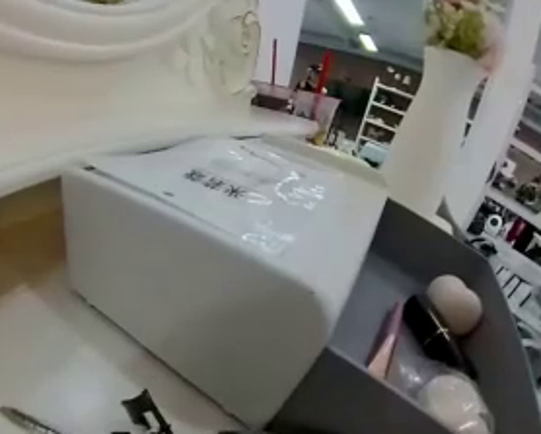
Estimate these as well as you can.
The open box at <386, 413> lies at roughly 9.0 centimeters from the camera.
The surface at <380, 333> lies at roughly 20.2 centimeters from the camera.
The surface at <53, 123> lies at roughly 20.9 centimeters from the camera.
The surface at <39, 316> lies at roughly 12.8 centimeters from the camera.
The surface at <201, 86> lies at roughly 40.4 centimeters from the camera.
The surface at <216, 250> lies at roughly 10.0 centimeters from the camera.
